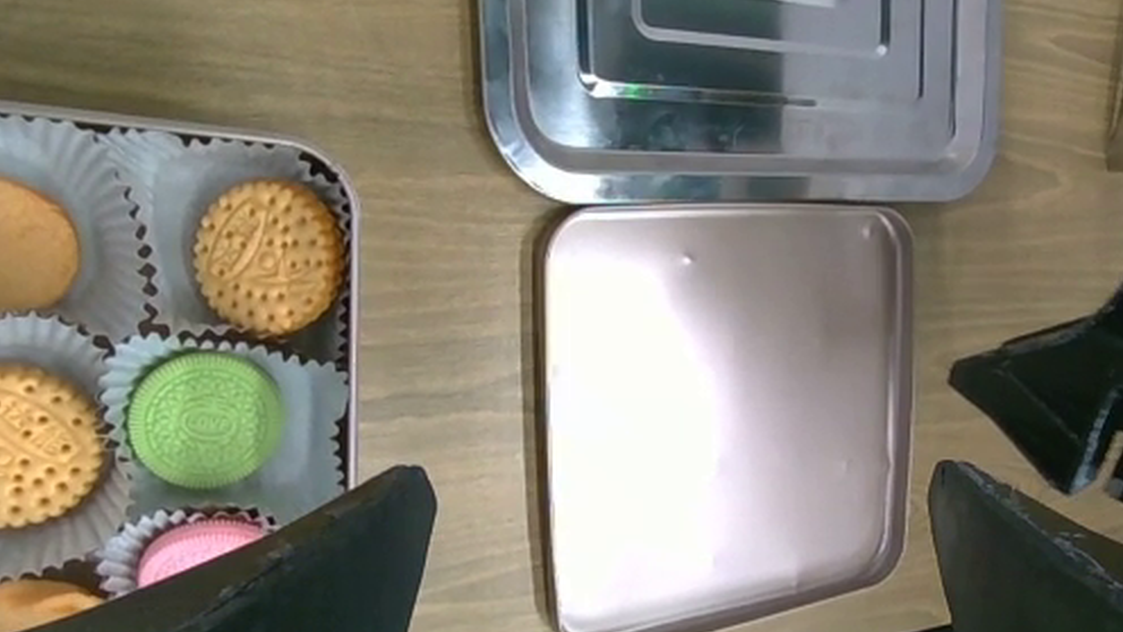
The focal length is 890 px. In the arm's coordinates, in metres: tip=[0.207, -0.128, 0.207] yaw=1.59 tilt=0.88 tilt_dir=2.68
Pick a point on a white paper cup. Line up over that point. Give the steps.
White paper cup: at (299, 479)
Going straight down, the gripper lands at: (416, 366)
Gap right in the image ~ -0.043 m
Gap up in the image ~ -0.034 m
Image right, in the arm's axes = (cos(yaw), sin(yaw)) = (cos(1.59), sin(1.59)) = (-0.019, 1.000)
Image up, in the arm's axes = (-sin(yaw), cos(yaw)) = (-1.000, -0.019)
Move = gap right * image right + gap up * image up = -0.043 * (-0.019, 1.000) + (-0.034) * (-1.000, -0.019) = (0.035, -0.042) m
New position = tip + move = (0.207, -0.128) + (0.035, -0.042) = (0.242, -0.170) m
Distance to move = sqrt(0.035**2 + (-0.042)**2) = 0.055 m
Already lined up (within 0.02 m)? 0.055 >= 0.02, so no
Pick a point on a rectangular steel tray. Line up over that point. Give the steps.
Rectangular steel tray: at (732, 14)
Going straight down, the gripper lands at: (416, 366)
Gap right in the image ~ 0.134 m
Gap up in the image ~ 0.139 m
Image right, in the arm's axes = (cos(yaw), sin(yaw)) = (cos(1.59), sin(1.59)) = (-0.019, 1.000)
Image up, in the arm's axes = (-sin(yaw), cos(yaw)) = (-1.000, -0.019)
Move = gap right * image right + gap up * image up = 0.134 * (-0.019, 1.000) + 0.139 * (-1.000, -0.019) = (-0.142, 0.131) m
New position = tip + move = (0.207, -0.128) + (-0.142, 0.131) = (0.065, 0.003) m
Distance to move = sqrt((-0.142)**2 + 0.131**2) = 0.193 m
Already lined up (within 0.02 m)? 0.193 >= 0.02, so no
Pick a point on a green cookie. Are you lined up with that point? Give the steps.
Green cookie: at (204, 417)
Going straight down, the gripper lands at: (416, 366)
Gap right in the image ~ -0.070 m
Gap up in the image ~ -0.011 m
Image right, in the arm's axes = (cos(yaw), sin(yaw)) = (cos(1.59), sin(1.59)) = (-0.019, 1.000)
Image up, in the arm's axes = (-sin(yaw), cos(yaw)) = (-1.000, -0.019)
Move = gap right * image right + gap up * image up = -0.070 * (-0.019, 1.000) + (-0.011) * (-1.000, -0.019) = (0.012, -0.070) m
New position = tip + move = (0.207, -0.128) + (0.012, -0.070) = (0.219, -0.198) m
Distance to move = sqrt(0.012**2 + (-0.070)**2) = 0.071 m
Lined up (within 0.02 m)? 0.071 >= 0.02, so no
